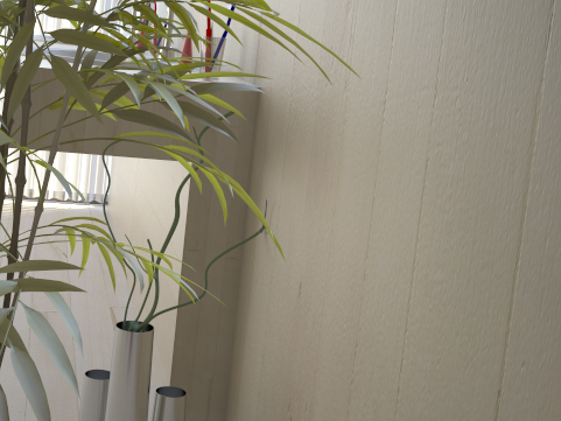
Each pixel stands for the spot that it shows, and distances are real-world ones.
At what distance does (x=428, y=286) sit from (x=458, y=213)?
0.12 metres

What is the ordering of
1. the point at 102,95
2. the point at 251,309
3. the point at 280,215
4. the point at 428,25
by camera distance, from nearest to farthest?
the point at 102,95 → the point at 428,25 → the point at 280,215 → the point at 251,309

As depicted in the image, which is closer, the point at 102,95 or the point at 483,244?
the point at 483,244

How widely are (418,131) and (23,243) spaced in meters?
2.84

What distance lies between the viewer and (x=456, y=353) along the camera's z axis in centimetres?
116

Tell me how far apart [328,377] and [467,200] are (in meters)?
0.55

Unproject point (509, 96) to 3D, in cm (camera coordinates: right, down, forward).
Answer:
(23, -12, 106)

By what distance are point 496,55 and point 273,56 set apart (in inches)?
42.4

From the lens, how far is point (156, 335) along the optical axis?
261 cm

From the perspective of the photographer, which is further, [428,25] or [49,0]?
[428,25]

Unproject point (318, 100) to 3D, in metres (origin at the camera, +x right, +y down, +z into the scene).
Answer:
(0.07, -0.19, 1.77)

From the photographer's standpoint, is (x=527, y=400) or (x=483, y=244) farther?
(x=483, y=244)

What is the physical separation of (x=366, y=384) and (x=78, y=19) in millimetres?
710

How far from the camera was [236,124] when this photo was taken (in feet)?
7.36

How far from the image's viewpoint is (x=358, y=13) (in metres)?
1.58

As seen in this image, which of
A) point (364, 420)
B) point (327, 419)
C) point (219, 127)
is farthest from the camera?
point (327, 419)

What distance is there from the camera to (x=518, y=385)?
1013mm

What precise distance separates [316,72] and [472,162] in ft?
2.28

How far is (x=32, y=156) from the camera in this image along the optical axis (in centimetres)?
459

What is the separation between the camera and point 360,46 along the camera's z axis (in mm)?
1557

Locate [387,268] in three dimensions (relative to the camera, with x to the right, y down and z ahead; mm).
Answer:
(141, 76, 1386)

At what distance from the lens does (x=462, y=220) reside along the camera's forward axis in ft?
3.81

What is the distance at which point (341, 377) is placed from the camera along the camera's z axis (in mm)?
1553
